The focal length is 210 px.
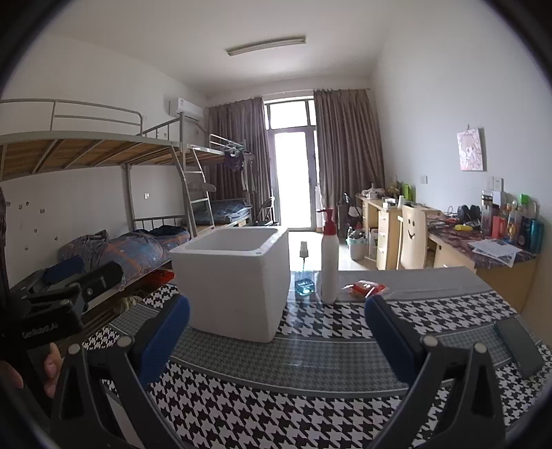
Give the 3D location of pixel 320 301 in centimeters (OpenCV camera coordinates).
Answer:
(9.5, 14.0, 43.2)

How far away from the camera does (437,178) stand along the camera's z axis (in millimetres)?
1488

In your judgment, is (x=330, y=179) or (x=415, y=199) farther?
(x=330, y=179)

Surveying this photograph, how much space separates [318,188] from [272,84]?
2267mm

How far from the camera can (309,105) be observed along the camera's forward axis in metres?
3.456

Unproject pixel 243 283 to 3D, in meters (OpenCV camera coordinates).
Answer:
(-0.046, 0.067, 0.291)

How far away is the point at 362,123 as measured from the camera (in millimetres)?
3185

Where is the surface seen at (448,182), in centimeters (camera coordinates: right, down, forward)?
(145.6, -44.9, 130.3)

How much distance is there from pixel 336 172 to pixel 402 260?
260.3 centimetres

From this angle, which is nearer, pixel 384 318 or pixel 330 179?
pixel 384 318

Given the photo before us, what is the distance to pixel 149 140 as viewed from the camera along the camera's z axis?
1.405 meters

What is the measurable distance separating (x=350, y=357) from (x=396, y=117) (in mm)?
3085

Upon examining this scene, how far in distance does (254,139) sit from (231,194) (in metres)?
1.157

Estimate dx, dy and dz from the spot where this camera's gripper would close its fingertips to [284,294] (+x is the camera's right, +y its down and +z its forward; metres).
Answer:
(0.014, 0.078, 0.272)

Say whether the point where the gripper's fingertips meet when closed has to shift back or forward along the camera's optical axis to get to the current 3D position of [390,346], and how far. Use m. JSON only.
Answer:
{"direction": "back", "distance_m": 0.057}

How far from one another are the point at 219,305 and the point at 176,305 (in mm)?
241

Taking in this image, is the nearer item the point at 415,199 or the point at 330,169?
the point at 415,199

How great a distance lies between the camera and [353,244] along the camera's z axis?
2471mm

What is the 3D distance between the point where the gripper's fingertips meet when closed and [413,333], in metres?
0.084

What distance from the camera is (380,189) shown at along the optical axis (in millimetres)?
2748

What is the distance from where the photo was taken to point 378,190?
2700 mm

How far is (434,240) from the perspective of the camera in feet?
2.625

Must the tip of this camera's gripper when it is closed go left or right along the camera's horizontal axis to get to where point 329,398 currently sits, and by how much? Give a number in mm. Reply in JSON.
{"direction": "right", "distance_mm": 65}

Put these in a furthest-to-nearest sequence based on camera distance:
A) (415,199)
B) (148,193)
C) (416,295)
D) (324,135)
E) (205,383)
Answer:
(324,135) → (148,193) → (415,199) → (416,295) → (205,383)

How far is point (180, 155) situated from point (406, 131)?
2666mm

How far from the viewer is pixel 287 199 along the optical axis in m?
3.993

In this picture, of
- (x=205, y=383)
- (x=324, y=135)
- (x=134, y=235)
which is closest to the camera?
(x=205, y=383)
